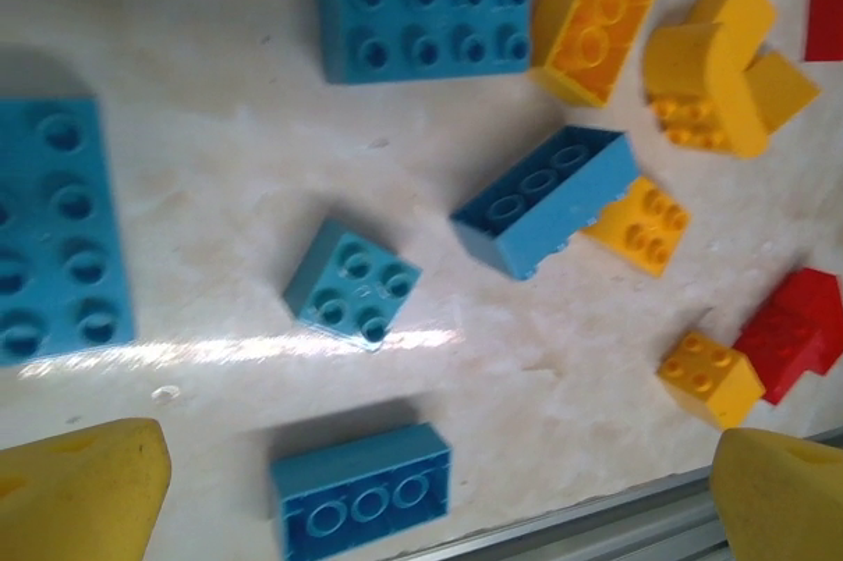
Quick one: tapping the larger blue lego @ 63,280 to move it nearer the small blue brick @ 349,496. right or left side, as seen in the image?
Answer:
Left.
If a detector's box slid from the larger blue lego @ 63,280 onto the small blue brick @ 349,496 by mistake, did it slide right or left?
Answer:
Right.
